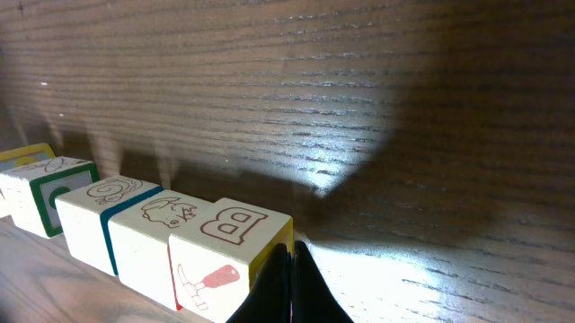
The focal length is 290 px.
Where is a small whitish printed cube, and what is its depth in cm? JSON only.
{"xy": [220, 249], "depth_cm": 8.3}
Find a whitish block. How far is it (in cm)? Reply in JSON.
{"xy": [22, 156], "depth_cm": 15.4}
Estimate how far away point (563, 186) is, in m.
0.066
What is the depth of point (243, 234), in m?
0.090
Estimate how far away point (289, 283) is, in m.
0.071
